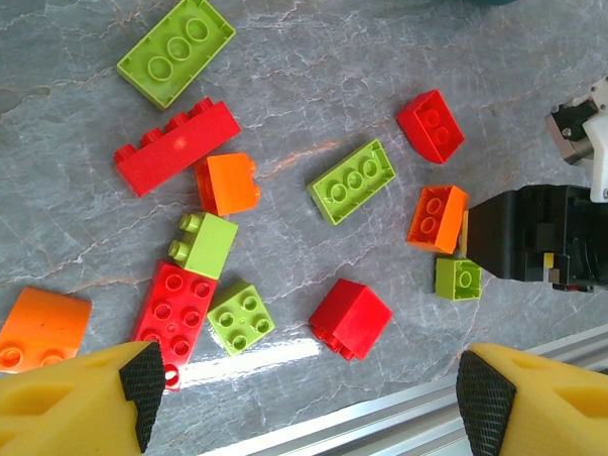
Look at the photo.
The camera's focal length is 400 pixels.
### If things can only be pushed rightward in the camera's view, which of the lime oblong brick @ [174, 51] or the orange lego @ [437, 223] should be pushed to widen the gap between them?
The orange lego

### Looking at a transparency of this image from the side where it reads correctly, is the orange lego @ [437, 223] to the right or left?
Right

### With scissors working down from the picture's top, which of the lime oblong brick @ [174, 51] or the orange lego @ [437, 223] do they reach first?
The lime oblong brick

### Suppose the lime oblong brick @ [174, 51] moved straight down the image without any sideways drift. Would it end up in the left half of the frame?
Yes

